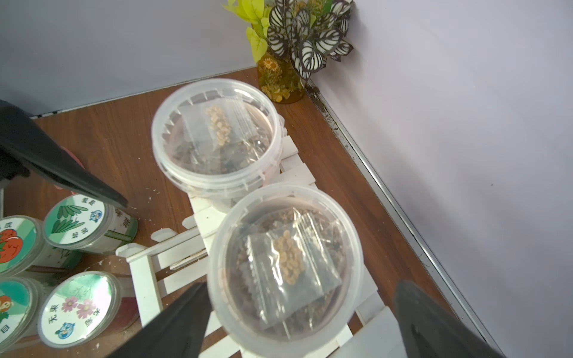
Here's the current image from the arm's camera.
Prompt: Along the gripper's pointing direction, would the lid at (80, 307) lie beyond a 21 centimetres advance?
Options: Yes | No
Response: No

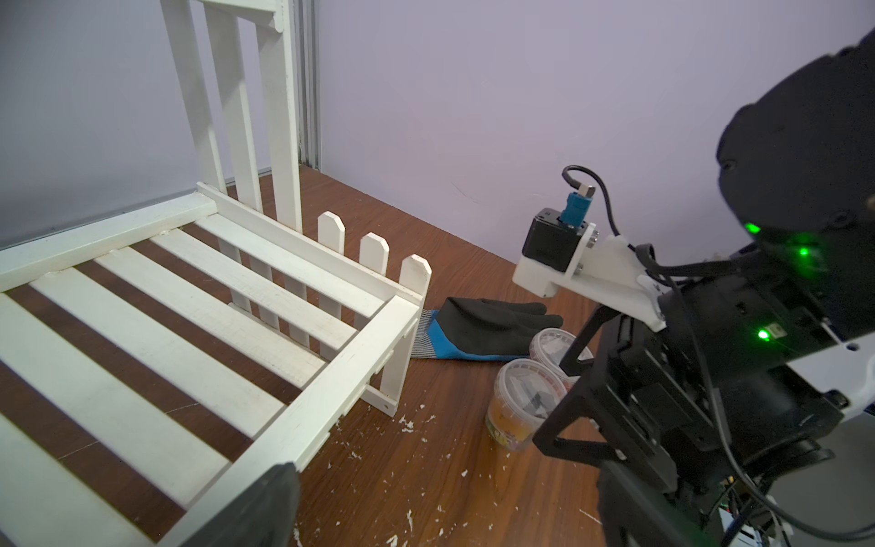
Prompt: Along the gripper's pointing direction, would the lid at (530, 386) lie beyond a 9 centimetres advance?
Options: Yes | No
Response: Yes

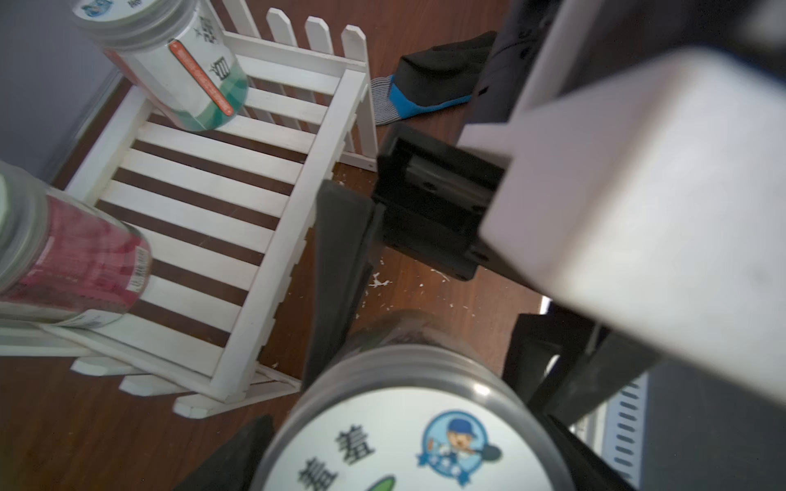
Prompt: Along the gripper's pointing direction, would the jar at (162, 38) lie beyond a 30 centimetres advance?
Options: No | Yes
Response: No

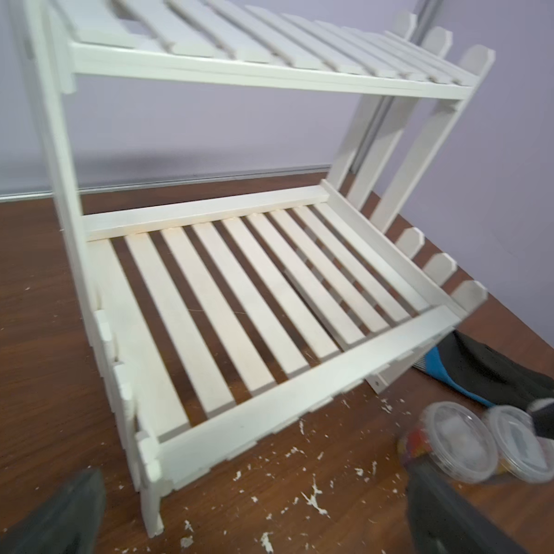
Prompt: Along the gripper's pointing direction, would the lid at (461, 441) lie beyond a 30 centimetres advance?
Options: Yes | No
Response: No

